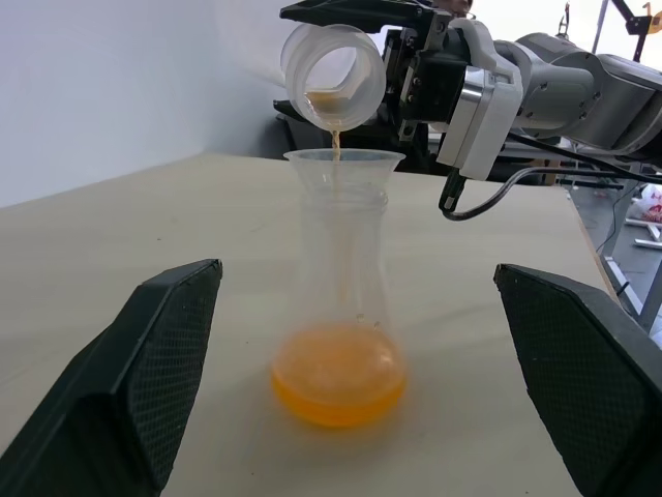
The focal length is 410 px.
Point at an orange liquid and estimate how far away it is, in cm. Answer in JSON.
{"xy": [329, 390], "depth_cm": 23.6}
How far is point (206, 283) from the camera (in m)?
0.090
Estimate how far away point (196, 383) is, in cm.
8.5
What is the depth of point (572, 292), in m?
0.075
